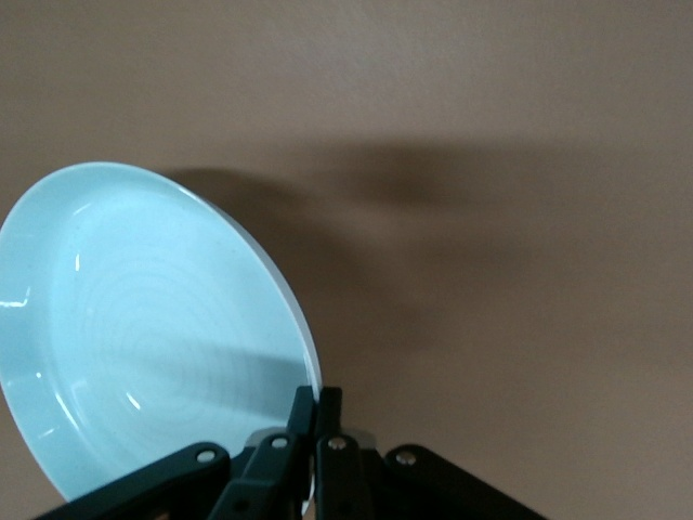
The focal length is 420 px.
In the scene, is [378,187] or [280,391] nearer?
[280,391]

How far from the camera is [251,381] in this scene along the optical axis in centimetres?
18.3

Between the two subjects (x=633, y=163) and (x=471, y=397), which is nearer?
(x=633, y=163)

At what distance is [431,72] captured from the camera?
196 mm

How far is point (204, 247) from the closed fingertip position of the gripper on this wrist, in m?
0.083

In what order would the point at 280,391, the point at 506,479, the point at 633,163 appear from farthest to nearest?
the point at 506,479 → the point at 633,163 → the point at 280,391

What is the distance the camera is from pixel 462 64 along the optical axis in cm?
19.4

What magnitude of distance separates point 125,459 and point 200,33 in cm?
21.3

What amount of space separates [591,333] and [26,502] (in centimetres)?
43.0

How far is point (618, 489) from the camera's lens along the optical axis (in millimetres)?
271

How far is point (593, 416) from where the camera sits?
254 mm

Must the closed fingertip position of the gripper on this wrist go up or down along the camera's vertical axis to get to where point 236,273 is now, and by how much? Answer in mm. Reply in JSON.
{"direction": "up", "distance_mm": 55}

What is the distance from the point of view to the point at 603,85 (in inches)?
7.53

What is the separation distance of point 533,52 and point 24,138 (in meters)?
0.265

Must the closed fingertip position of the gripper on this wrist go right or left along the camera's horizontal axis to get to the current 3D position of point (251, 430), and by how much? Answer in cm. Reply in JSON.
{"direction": "left", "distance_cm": 3.3}

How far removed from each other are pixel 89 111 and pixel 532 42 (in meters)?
0.222

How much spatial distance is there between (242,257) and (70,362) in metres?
0.116

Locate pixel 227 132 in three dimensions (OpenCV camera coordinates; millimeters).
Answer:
(-62, -66, 215)

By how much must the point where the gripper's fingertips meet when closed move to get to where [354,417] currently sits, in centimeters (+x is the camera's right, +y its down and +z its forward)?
(1.4, 4.1, 10.7)

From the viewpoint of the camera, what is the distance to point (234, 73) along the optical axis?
20.5 cm

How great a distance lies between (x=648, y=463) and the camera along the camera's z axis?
26.2 cm

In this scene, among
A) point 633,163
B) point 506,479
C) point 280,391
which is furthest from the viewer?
point 506,479

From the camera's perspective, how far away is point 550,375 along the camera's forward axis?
246 mm

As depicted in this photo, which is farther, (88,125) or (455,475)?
(88,125)

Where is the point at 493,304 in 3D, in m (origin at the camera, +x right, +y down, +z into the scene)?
(0.081, 0.024, 0.234)

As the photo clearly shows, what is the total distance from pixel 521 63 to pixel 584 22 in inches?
1.17

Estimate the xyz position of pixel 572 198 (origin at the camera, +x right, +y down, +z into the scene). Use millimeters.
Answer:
(113, -32, 210)
